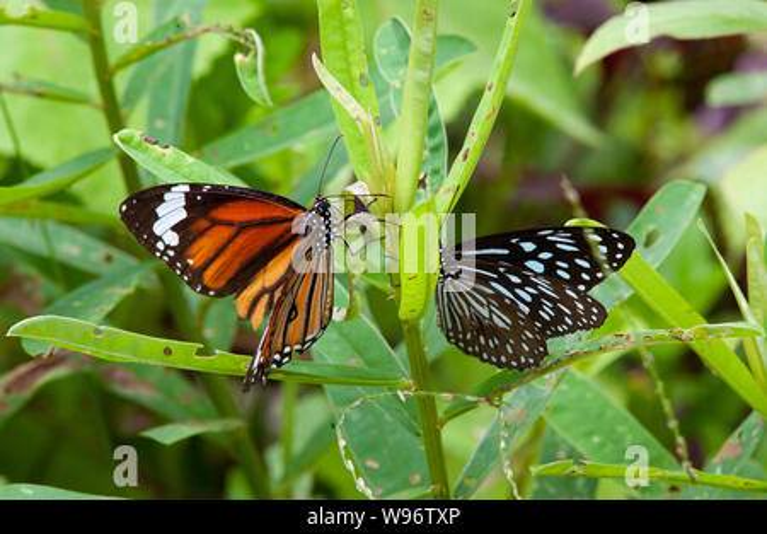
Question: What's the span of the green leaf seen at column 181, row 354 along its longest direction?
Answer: 3.3 inches.

